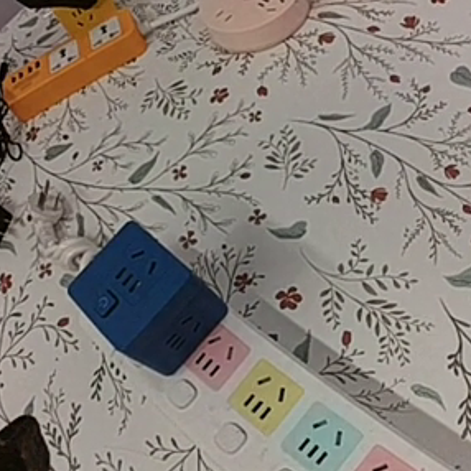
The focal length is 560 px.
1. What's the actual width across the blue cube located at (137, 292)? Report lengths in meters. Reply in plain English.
The blue cube located at (137, 292) has a width of 0.079 m.
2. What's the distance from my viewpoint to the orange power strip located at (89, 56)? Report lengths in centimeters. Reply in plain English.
The orange power strip located at (89, 56) lies at roughly 52.0 cm from the camera.
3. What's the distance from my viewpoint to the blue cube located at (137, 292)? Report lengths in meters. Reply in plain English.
Relative to the camera, the blue cube located at (137, 292) sits at a depth of 0.291 m.
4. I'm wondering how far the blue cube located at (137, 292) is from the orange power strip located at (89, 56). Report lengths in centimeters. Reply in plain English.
In the real scene, the orange power strip located at (89, 56) and the blue cube located at (137, 292) are separated by 30.7 cm, point to point.
